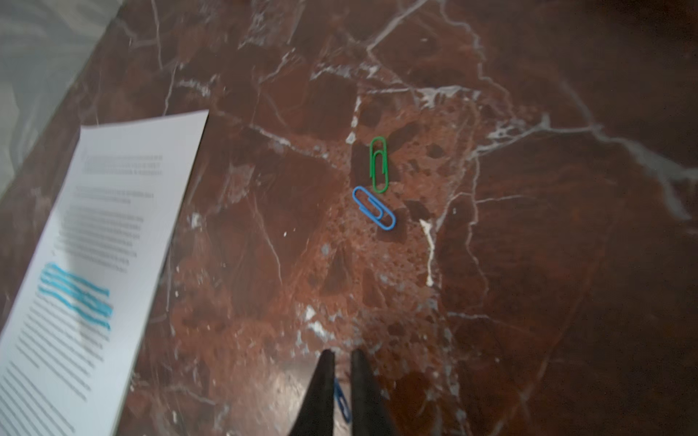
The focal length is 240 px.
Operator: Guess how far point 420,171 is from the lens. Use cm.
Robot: 11.7 cm
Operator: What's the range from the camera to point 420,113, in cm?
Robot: 12.4 cm
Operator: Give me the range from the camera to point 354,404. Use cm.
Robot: 9.1 cm
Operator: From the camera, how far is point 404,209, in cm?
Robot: 11.6 cm
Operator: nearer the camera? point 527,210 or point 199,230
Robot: Point 527,210
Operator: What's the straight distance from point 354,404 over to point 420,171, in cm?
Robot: 9.5 cm
